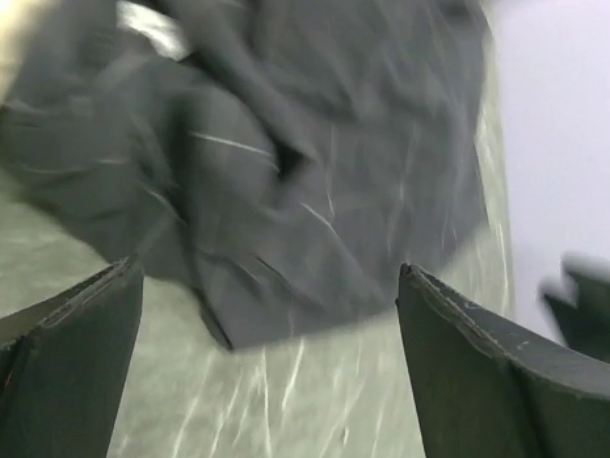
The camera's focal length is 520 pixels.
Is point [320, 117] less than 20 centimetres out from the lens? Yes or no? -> No
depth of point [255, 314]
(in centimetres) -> About 35.7 centimetres.
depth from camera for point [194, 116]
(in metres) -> The camera is 0.256 metres from point [194, 116].
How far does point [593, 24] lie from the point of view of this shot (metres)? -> It's roughly 0.779 metres from the lens.
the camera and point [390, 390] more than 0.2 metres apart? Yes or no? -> Yes
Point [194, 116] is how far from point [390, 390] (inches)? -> About 13.5 inches apart.
